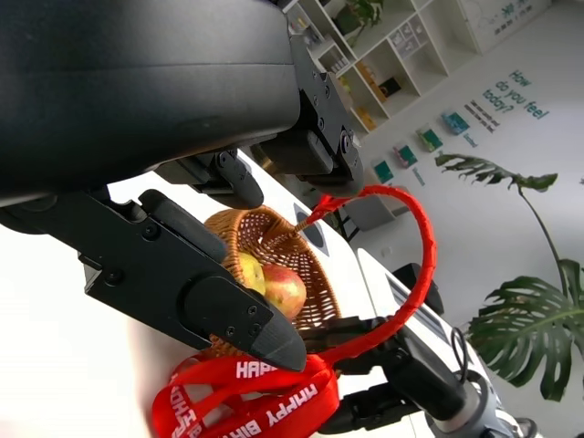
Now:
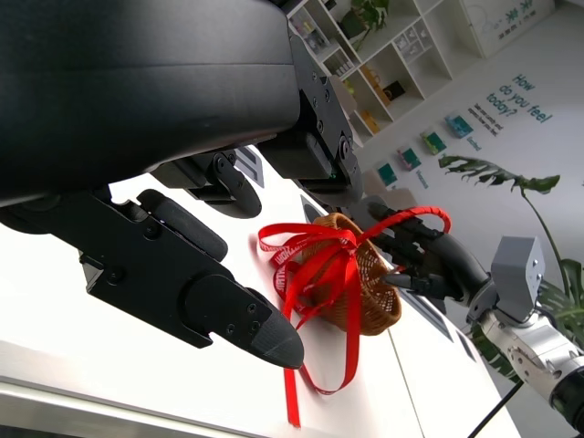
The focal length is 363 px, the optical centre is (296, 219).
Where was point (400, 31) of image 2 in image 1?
[395, 27]
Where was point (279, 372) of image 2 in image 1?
hidden
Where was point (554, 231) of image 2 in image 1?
[551, 228]
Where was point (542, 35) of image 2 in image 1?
[538, 30]
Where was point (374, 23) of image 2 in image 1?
[369, 19]
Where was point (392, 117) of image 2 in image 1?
[388, 114]
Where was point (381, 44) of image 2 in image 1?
[377, 40]
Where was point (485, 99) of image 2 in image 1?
[482, 96]
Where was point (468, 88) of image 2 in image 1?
[464, 84]
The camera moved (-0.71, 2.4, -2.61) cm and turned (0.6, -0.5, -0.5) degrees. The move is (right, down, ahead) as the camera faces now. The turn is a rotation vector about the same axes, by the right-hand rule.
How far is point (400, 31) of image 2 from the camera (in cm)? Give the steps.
In image 1: (395, 27)
Lens distortion: small
Corrected for the turn = (395, 27) rotated by (-0.6, 0.5, 0.5) degrees = (400, 32)
Parallax in y = 32 - 31 = 1 px, too small to triangulate
Depth ≈ 356.5 cm
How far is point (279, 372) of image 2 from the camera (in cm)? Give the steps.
In image 1: hidden, so can't triangulate
Depth ≈ 37.5 cm
